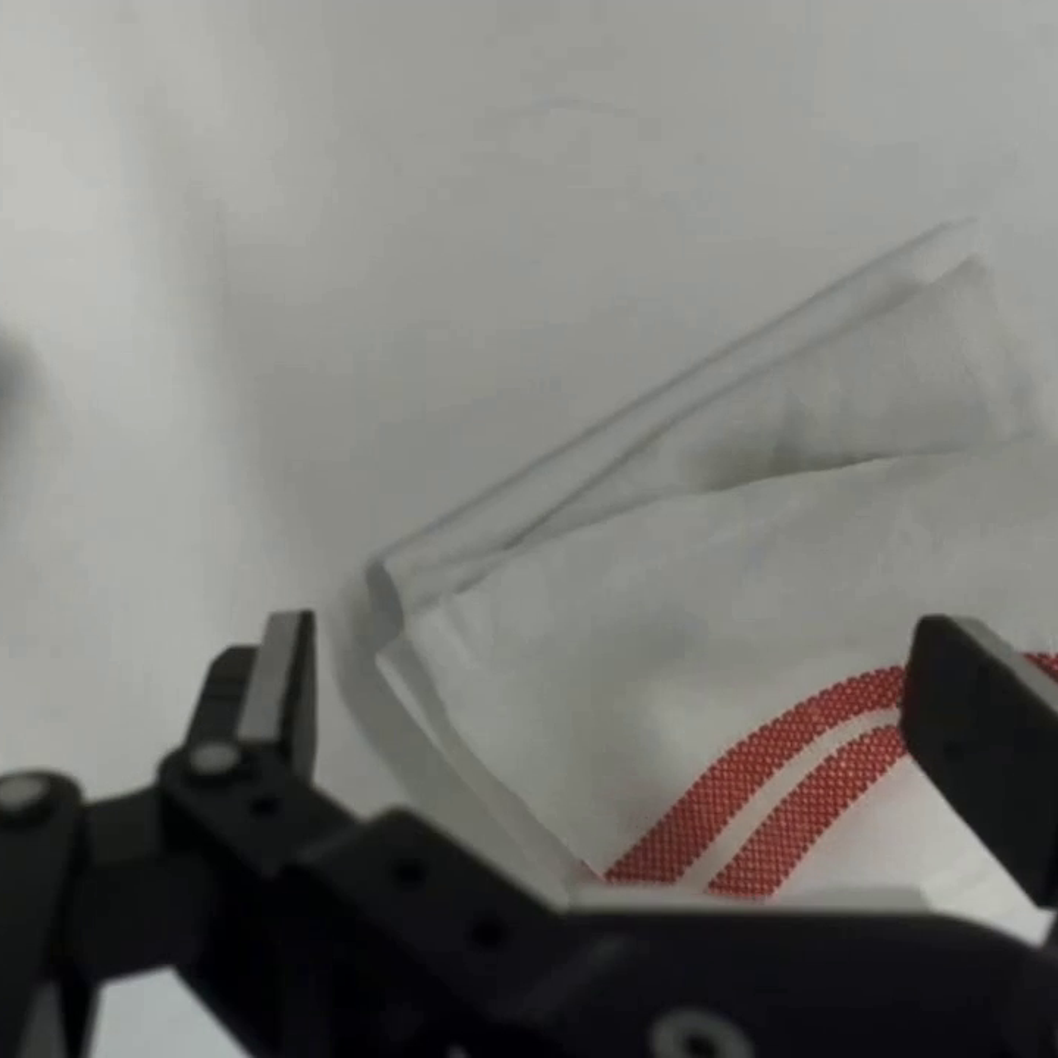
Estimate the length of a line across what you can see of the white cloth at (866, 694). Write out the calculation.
Actual size ~ 12.6 cm
Edges: (679, 380), (975, 877)
Apparent size = sqrt((975 - 679)**2 + (877 - 380)**2) = 578 px
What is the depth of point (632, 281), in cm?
23.0
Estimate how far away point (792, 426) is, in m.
0.220
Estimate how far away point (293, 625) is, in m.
0.151
